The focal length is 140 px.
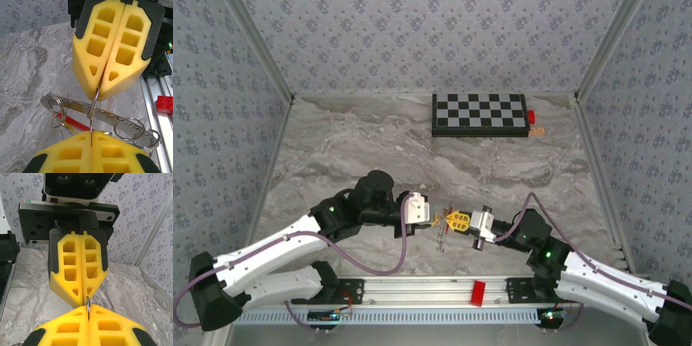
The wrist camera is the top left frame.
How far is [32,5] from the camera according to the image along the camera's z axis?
0.626m

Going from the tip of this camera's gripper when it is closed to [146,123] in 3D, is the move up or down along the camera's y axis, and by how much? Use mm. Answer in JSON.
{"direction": "down", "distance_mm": 44}

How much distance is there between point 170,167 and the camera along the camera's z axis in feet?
0.818

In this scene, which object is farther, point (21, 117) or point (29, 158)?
point (21, 117)

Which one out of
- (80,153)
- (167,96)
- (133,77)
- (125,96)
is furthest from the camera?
(125,96)

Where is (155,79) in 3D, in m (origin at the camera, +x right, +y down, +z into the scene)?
(0.176, -0.018, 0.356)

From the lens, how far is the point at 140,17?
0.297 ft

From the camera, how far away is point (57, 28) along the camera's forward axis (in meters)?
0.582

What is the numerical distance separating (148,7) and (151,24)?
0.038 feet

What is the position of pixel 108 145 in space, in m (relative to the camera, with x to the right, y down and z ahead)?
(0.011, 0.030, 0.070)

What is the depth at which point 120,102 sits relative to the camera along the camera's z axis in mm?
341

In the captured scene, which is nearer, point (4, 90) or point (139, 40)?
point (139, 40)

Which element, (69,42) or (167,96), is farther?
(69,42)

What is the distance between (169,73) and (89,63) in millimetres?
333

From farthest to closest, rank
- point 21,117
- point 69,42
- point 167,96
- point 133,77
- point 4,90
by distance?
1. point 69,42
2. point 4,90
3. point 21,117
4. point 167,96
5. point 133,77

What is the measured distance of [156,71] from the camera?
356mm

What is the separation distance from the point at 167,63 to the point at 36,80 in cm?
37.9

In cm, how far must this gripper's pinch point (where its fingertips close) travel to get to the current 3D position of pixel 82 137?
1.4

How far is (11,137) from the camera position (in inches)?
13.89

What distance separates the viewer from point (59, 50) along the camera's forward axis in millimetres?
501

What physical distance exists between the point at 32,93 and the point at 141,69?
1.257 feet

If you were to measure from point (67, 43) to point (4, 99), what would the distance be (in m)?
0.279

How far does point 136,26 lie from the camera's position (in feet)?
0.311

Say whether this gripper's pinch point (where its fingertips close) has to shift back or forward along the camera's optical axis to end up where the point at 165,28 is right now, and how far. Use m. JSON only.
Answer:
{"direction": "forward", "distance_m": 0.029}

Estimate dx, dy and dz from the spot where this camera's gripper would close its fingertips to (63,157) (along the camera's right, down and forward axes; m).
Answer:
(-0.014, 0.001, -0.022)

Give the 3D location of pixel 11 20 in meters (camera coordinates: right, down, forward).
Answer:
(-0.368, -0.321, 0.689)

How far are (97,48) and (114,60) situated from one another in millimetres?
15
